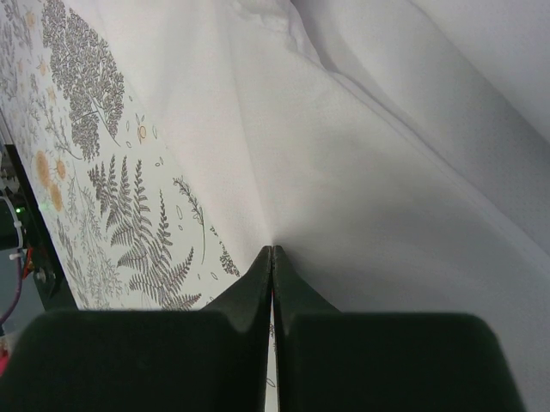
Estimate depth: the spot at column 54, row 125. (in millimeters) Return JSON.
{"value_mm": 312}
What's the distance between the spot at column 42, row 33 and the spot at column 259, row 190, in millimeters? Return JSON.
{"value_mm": 284}
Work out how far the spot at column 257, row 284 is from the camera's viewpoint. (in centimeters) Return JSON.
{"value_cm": 9.8}
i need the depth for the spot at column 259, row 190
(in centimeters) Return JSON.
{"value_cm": 15.2}
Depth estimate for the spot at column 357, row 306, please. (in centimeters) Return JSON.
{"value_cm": 13.0}
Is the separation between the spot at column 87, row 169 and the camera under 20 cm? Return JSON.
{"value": false}
